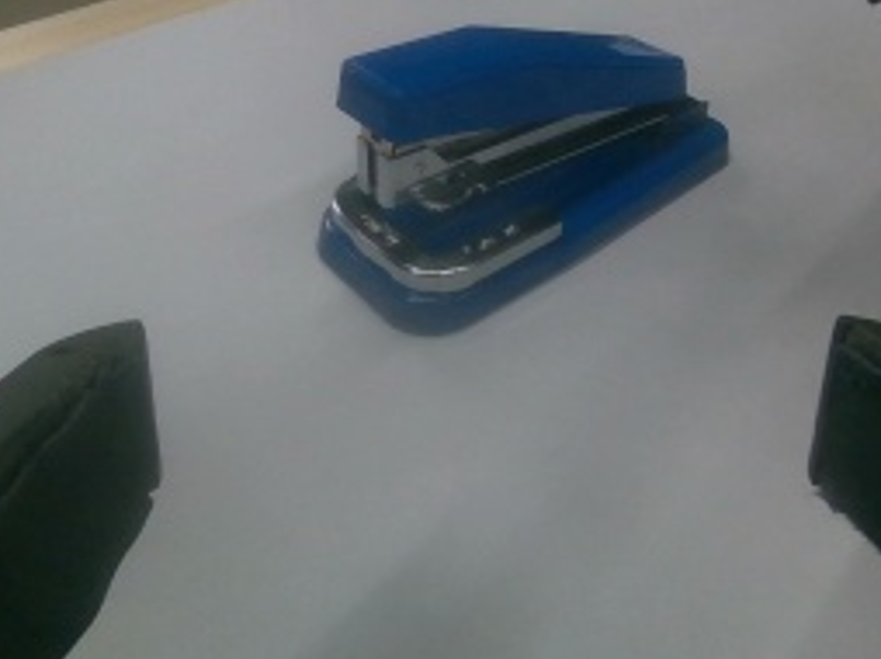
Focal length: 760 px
Q1. Teleop here, how wide is the blue stapler so I can set the jaws, in millimetres? Digits only.
A1. 69

Q2. What is the depth value of the blue lid, in millimetres? Digits only.
A2. 177

Q3. What's the real length of the blue stapler, longest dimension, in millimetres? Digits only.
A3. 111

Q4. What's the distance from my viewpoint to the blue stapler, in millimetres? Digits only.
A4. 206

